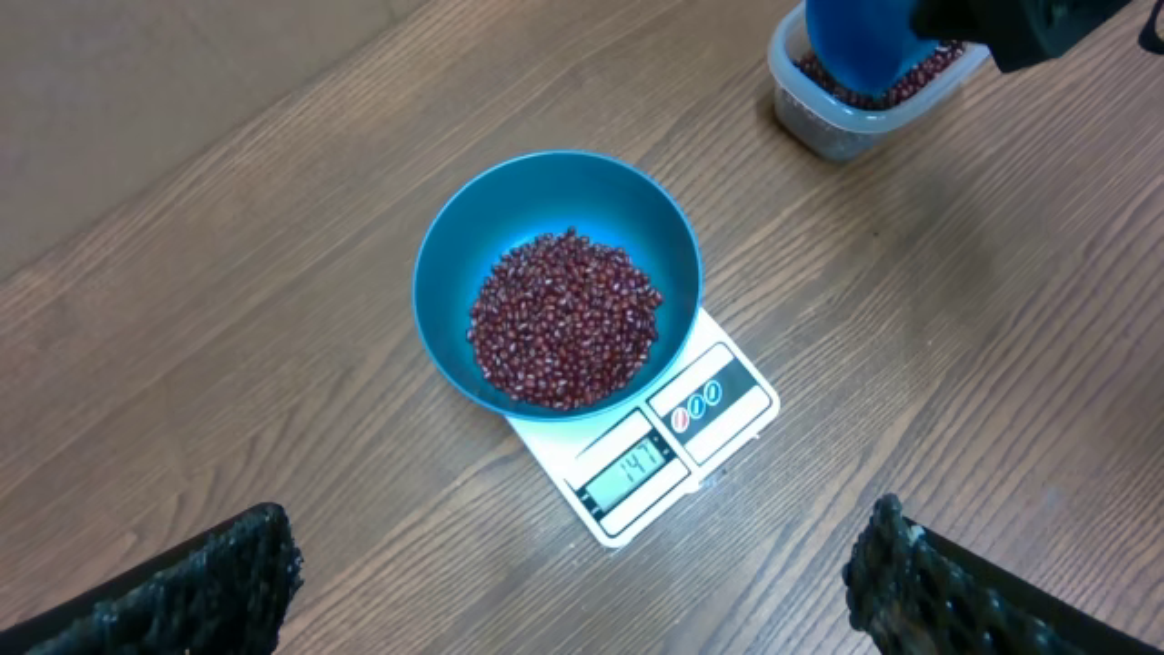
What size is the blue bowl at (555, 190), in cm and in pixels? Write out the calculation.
Actual span ~ 16.7 cm
Edges: (413, 285), (701, 285)
Span in pixels = 701 - 413 = 288 px
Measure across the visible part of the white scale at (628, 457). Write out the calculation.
Actual span ~ 15.1 cm
Edges: (559, 488), (737, 349)
Span in pixels = sqrt((737 - 559)**2 + (488 - 349)**2) = 226 px
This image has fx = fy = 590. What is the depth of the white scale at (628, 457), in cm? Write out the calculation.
Distance = focal length * actual span / span in pixels = 590 * 15.1 / 226 = 39.4 cm
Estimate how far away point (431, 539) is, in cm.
39.5
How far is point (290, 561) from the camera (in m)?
0.095
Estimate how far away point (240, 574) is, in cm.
8.1
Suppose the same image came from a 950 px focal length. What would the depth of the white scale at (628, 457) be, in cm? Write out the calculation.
Distance = focal length * actual span / span in pixels = 950 * 15.1 / 226 = 63.5 cm
